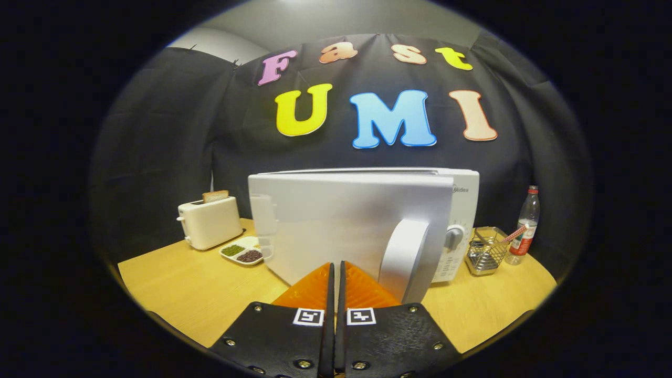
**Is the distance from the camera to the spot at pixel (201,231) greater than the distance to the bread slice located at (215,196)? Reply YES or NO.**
NO.

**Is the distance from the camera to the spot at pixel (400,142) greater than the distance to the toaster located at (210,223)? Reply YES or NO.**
YES.

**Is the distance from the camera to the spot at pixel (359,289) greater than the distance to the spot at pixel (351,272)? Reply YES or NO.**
NO.

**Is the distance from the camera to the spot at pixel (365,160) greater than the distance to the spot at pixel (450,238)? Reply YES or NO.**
YES.

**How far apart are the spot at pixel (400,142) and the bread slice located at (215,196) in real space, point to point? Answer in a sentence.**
I'd say 71.8 cm.

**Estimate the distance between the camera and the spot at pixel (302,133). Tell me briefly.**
Maybe 73.8 cm.

